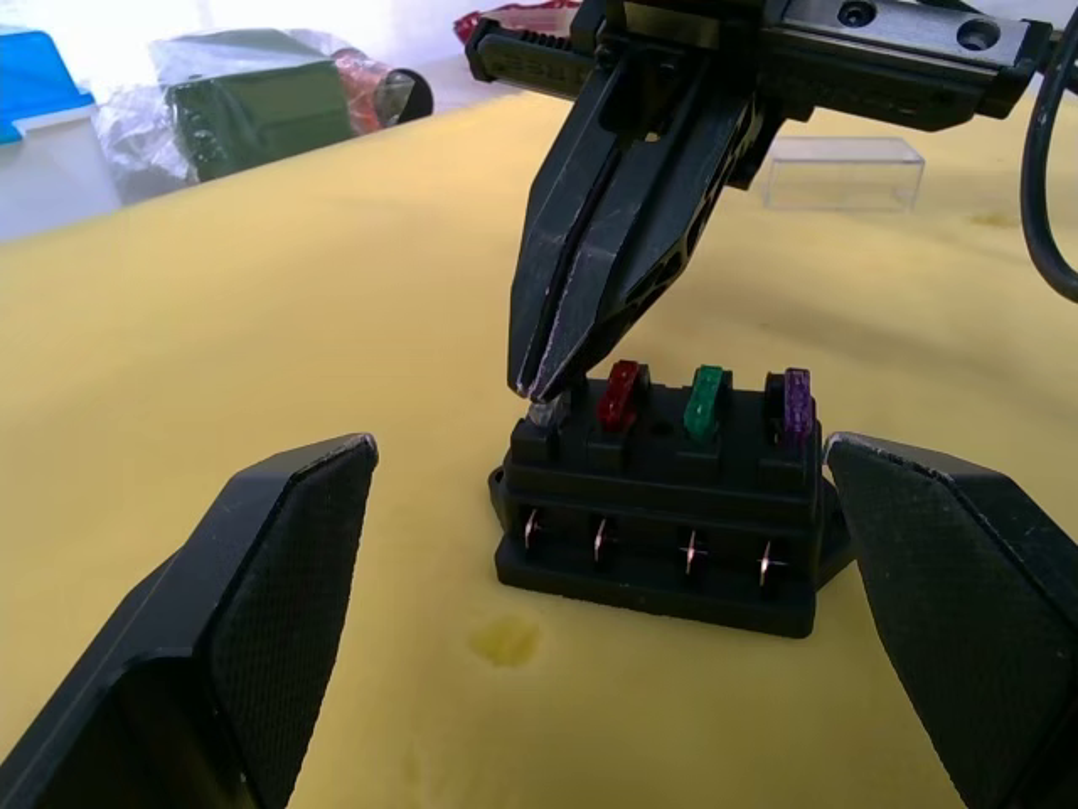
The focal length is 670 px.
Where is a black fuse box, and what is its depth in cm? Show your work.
Location: (630, 506)
Edges: (666, 614), (678, 389)
Size in the image = √((678 − 666)² + (614 − 389)²) = 225 px
Real size ≈ 4.6 cm
Distance from the camera = focal length × real size ÷ size in the image = 670 × 4.6 ÷ 225 = 13.7 cm
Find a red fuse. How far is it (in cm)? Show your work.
Location: (615, 412)
Edges: (610, 432), (631, 361)
Size in the image = √((631 − 610)² + (432 − 361)²) = 74 px
Real size ≈ 1.6 cm
Distance from the camera = focal length × real size ÷ size in the image = 670 × 1.6 ÷ 74 = 14.5 cm
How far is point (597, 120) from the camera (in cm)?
13.7
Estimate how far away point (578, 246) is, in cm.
13.3
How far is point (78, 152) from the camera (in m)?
0.353
